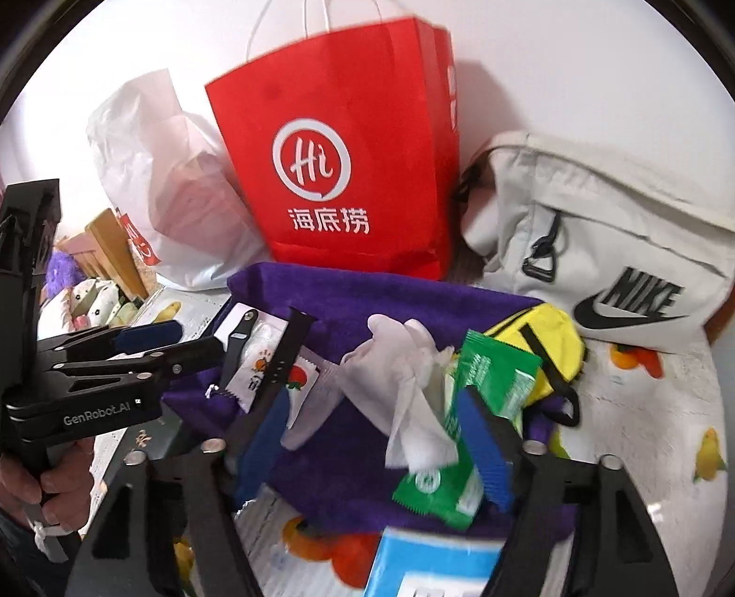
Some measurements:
[request] From the viewpoint of this shot, is the purple towel at (368,295) under 0.14 meters away? (Y/N)
[reply] N
[request] What is the depth value of the yellow pouch at (551,332), in m?
[reply] About 0.184 meters
[request] How far away does the white glove at (396,351) sit from the point where this was shot, in m?
[reply] About 0.216 meters
[request] The green tissue pack at (500,370) is less than 0.1 meters from camera, true? (Y/N)
[reply] N
[request] Tell which is farther away: the surface at (444,289) or the surface at (602,273).
[reply] The surface at (444,289)
